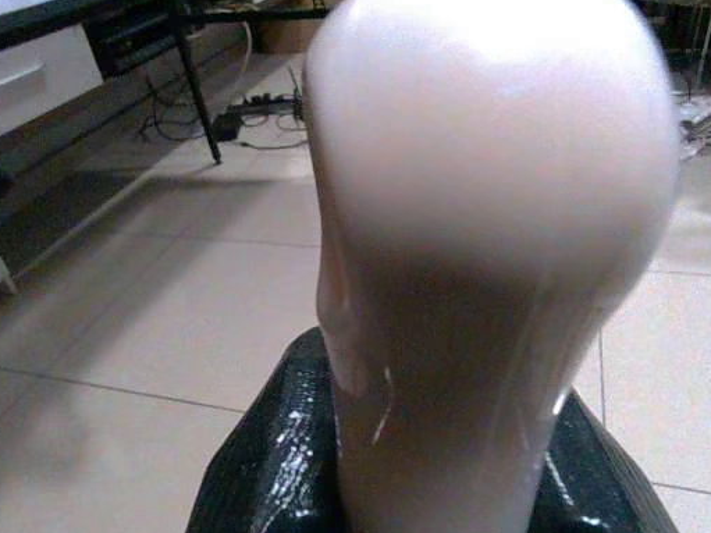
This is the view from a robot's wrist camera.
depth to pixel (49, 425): 36.9 inches
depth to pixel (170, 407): 36.7 inches
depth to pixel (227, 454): 2.6 inches
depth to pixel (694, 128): 52.5 inches
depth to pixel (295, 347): 3.1 inches
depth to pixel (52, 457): 34.8 inches
